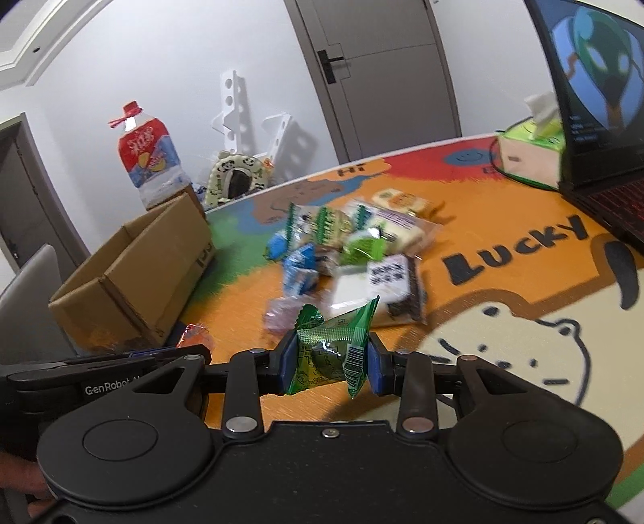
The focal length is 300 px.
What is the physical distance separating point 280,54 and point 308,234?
176.4 cm

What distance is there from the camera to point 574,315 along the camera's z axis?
6.34 inches

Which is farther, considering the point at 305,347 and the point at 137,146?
the point at 137,146

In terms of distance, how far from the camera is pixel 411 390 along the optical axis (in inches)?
2.88

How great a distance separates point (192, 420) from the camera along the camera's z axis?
5.5cm

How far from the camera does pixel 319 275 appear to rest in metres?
0.29

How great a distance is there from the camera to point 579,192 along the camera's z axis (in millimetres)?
240

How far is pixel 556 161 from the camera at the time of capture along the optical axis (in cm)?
26.3

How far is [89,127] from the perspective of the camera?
1618mm

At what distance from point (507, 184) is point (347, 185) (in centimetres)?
24.9

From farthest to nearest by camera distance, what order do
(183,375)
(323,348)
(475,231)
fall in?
(475,231) → (323,348) → (183,375)

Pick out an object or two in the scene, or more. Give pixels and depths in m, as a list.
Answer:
- green packet (332, 347): 0.125 m
- yellowish snack (400, 200): 0.324 m

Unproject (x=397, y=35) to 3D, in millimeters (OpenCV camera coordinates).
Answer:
(415, -1412, 1418)

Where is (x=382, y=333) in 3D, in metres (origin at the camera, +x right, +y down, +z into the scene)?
(0.038, 0.050, 0.214)

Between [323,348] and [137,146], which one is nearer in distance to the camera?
[323,348]

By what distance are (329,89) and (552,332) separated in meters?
1.87

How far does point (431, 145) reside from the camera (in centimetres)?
54.2

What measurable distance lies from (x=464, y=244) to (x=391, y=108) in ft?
5.74
